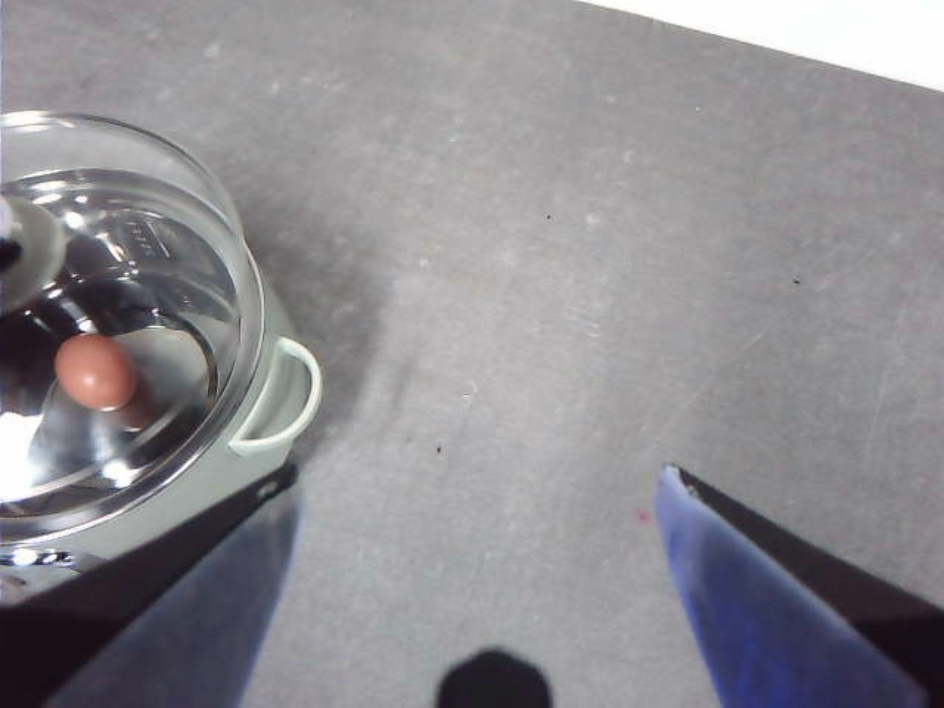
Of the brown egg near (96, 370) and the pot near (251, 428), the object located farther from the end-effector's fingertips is the brown egg.
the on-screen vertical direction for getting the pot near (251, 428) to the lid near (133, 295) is up
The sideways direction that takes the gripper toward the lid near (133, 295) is left.
